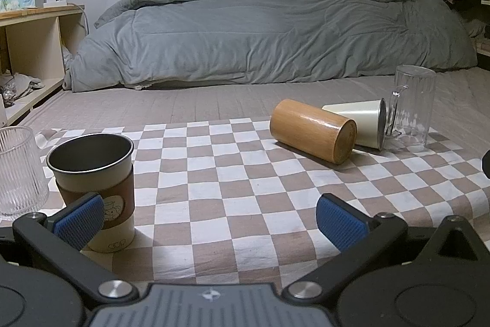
Q: I'd like to know the width of the wooden cup @ (327, 135).
A: 22.8 in
B: 2.7 in
C: 11.2 in
D: 5.5 in
A: B
Q: Find the depth of the grey duvet @ (214, 34).
A: 26.2 in
B: 46.5 in
A: B
Q: What is the distance between the camera and the wooden cup @ (327, 135)?
A: 8.2 in
B: 16.8 in
C: 11.8 in
A: B
Q: How far does the grey duvet @ (214, 34) sit from the checkered cloth @ (226, 201)?
A: 50.6 in
B: 35.6 in
C: 102.1 in
D: 71.8 in
A: B
